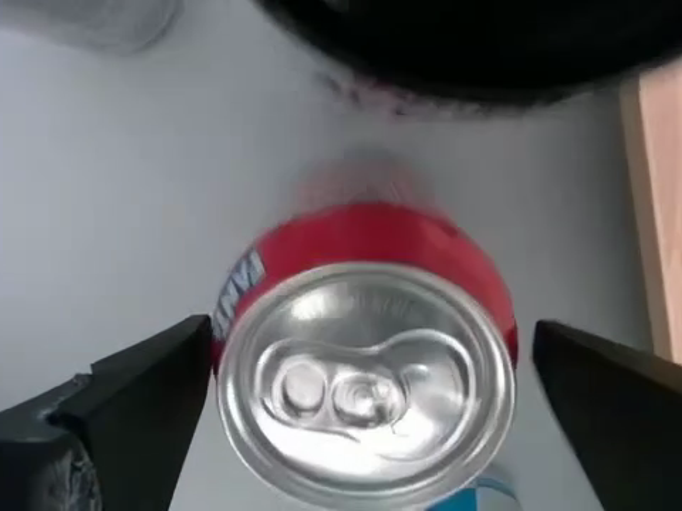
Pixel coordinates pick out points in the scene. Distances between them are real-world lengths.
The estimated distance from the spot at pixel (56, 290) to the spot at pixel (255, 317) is 0.16 m.
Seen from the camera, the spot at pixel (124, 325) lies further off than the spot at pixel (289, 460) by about 0.12 m.
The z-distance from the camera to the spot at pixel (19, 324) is 0.20 m.
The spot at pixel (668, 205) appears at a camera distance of 0.15 m.
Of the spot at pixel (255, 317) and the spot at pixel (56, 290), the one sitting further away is the spot at pixel (56, 290).
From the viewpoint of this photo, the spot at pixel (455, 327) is 0.08 m away.
